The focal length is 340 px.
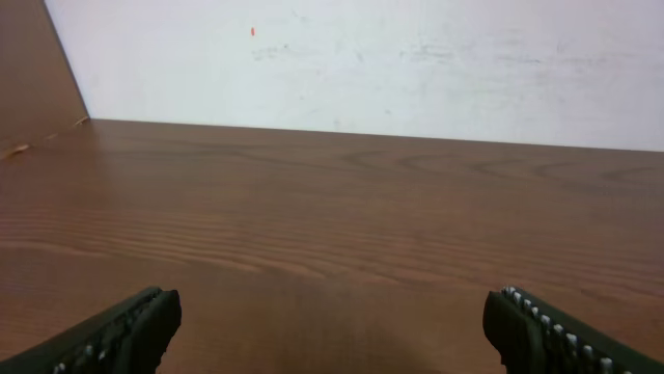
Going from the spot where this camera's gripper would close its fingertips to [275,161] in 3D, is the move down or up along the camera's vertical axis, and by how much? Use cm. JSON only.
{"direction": "up", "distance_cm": 7.4}

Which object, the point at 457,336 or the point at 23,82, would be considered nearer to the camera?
the point at 457,336

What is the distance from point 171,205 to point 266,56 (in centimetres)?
29.5

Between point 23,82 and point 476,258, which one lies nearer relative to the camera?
point 476,258

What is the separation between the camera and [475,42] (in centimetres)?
51.9

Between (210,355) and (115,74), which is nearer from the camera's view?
(210,355)

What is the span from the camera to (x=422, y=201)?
435mm

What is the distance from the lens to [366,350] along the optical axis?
0.261 m

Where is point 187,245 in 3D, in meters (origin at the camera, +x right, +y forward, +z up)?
(-0.158, 0.359, -0.062)

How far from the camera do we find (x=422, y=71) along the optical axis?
55.0cm

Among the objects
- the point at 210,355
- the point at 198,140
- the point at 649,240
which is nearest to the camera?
the point at 210,355

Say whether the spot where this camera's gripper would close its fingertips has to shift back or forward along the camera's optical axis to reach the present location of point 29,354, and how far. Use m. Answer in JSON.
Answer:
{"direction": "back", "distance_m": 0.037}

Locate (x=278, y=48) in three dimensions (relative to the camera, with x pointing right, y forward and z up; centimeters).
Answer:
(-9.3, 55.5, 22.9)

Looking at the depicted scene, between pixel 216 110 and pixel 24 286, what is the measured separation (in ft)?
1.307

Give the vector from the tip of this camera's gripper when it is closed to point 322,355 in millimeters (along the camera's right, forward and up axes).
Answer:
(-9, 162, -95)

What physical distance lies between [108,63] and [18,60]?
0.120 metres

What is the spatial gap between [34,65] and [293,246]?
0.557m

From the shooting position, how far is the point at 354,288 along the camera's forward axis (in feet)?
1.029

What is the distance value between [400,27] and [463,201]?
11.20 inches

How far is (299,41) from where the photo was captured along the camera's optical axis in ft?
1.790

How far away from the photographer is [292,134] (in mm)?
608

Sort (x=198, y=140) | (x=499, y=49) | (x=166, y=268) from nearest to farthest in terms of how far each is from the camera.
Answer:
(x=166, y=268)
(x=499, y=49)
(x=198, y=140)

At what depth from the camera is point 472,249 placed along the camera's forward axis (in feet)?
1.181

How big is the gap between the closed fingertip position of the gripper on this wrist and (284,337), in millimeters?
200

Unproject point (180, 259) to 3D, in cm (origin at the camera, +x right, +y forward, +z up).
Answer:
(-15.8, 34.2, -7.3)

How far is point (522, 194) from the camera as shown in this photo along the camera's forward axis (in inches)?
17.76

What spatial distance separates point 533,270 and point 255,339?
10.76 inches
